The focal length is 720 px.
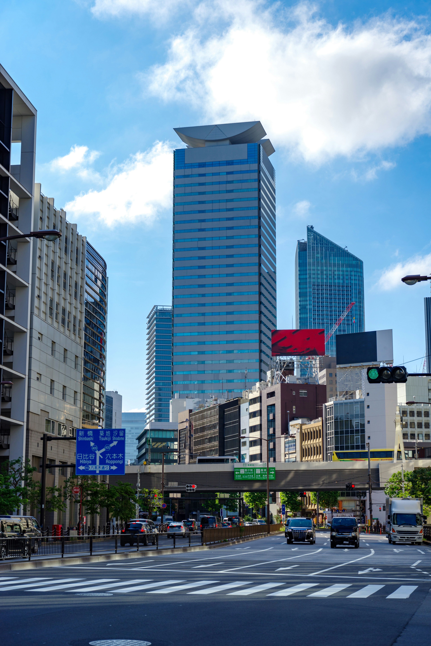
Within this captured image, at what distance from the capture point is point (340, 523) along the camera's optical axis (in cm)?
4709

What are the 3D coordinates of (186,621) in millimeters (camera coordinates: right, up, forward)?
(-497, -5150, 12484)

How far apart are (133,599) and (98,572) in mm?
9604

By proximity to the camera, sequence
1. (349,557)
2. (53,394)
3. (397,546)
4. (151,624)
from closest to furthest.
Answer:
1. (151,624)
2. (349,557)
3. (397,546)
4. (53,394)

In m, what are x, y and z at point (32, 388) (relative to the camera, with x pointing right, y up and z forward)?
(-17.61, -6.34, 69.62)

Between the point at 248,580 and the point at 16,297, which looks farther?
the point at 16,297

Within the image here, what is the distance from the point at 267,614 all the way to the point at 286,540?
47.3 m

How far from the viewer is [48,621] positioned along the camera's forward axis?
485 inches

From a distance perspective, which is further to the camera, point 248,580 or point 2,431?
point 2,431

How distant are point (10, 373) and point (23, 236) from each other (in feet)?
132

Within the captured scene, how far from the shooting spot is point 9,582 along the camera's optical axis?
20094mm

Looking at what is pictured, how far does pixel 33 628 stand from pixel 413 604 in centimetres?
839

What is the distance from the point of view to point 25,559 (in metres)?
28.5

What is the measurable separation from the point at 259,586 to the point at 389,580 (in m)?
5.09

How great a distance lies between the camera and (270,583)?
2044cm

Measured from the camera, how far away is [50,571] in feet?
83.5

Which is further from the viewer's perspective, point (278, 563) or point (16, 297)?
point (16, 297)

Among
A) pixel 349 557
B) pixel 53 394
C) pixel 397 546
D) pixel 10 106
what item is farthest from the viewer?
pixel 53 394

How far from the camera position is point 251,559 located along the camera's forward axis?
33.8 metres

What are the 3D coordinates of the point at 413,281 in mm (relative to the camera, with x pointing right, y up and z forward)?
(6639, 1403, 24188)

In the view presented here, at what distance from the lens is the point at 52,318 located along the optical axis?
77375mm

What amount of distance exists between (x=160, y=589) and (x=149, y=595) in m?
1.66

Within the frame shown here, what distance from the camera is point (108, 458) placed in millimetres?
41500
